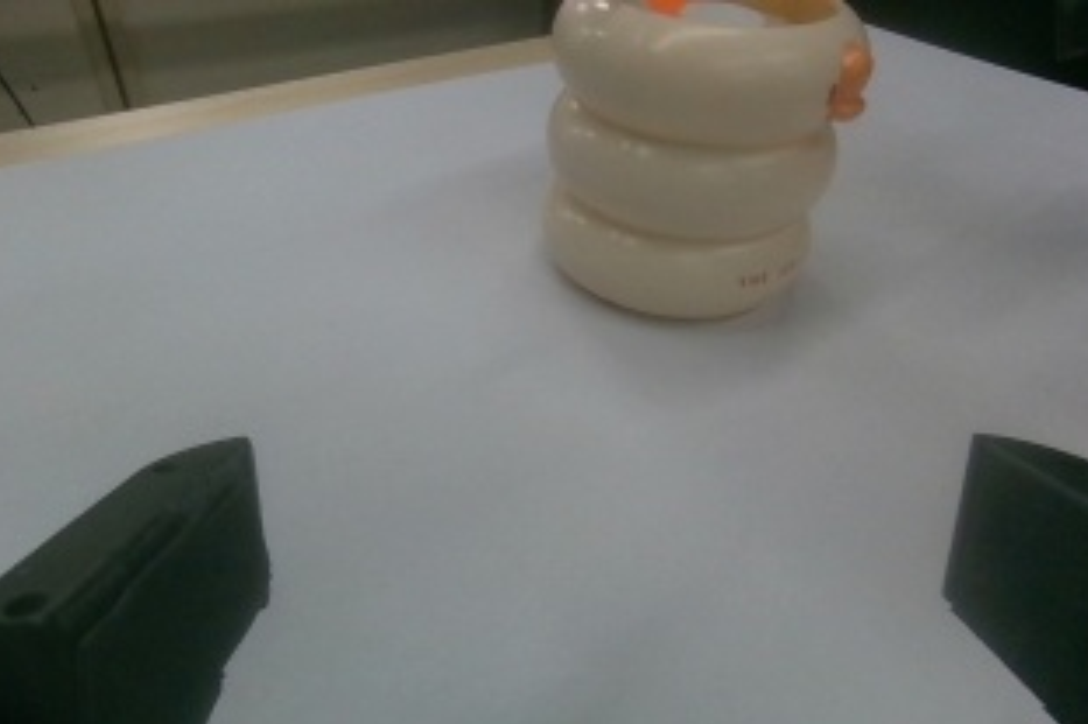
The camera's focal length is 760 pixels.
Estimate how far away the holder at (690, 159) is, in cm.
25.2
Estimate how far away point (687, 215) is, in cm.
24.4
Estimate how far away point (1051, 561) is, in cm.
7.7
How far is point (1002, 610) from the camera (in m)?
0.08
